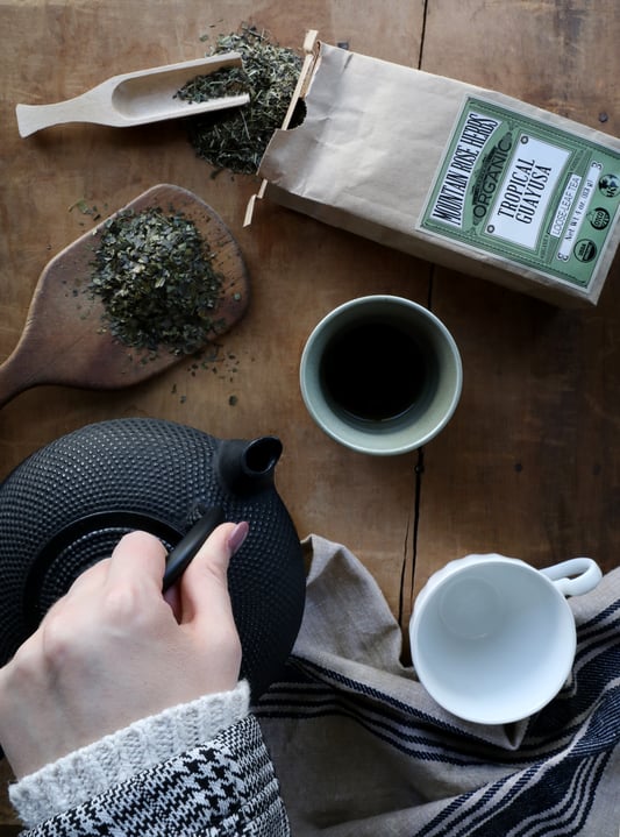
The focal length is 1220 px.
> How long is the wooden scoop seen at column 134, row 97, as best you can tell (centimeters)? Leave out the unit.
12.5
> Could you tell me the width of the dark brewed tea in cup (centimeters)? Leave out the unit.
5.8
> Before I do anything, I need to know how wide the cup rim seen at column 427, row 671 is. (in centimeters) Leave out the unit.
8.7
> Determine whether the white ceramic mug seen at column 498, row 633 is narrower than 4.9cm.
no
> Could you tell me how long the dried tea leaf pile seen at column 253, row 118 is in the real world (centimeters)? Leave out the unit.
7.5
> Q: distance between the dark brewed tea in cup seen at column 373, row 370 and the white ceramic mug seen at column 498, row 633 (centimeters)? Leave out the unit.
15.9
